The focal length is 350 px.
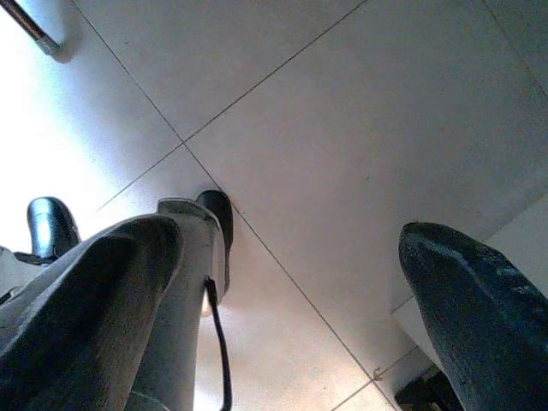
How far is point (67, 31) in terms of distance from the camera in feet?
1.878

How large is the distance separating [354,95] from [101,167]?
459mm

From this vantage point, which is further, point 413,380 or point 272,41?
point 413,380

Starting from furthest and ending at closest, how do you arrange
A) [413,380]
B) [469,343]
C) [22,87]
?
[413,380]
[22,87]
[469,343]

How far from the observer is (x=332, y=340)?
66.2 centimetres

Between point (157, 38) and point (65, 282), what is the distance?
2.013 feet

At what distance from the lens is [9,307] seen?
0.063 meters

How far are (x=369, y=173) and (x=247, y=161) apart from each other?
220 mm

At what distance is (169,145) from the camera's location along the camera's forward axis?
1.979 ft

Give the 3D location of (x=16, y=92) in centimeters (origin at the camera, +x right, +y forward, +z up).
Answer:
(-43.6, 58.3, 18.4)

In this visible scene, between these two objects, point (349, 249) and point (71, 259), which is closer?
point (71, 259)

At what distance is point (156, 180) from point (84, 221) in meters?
0.148

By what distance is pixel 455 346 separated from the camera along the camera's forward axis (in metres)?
0.075

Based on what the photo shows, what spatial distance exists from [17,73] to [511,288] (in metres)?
0.739

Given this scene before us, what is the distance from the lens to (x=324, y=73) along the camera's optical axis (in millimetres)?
599

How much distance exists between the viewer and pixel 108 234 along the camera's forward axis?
7.9 cm

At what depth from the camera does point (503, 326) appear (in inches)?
2.36

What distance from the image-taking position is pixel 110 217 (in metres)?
0.613

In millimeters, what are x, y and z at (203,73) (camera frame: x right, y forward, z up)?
(-121, 590, 219)

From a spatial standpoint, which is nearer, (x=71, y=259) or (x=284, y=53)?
(x=71, y=259)

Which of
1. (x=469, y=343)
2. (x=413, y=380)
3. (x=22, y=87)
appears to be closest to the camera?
(x=469, y=343)

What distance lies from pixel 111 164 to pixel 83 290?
60.2 centimetres

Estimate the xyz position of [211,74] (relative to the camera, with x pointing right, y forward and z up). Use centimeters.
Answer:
(-10.7, 59.1, 21.8)
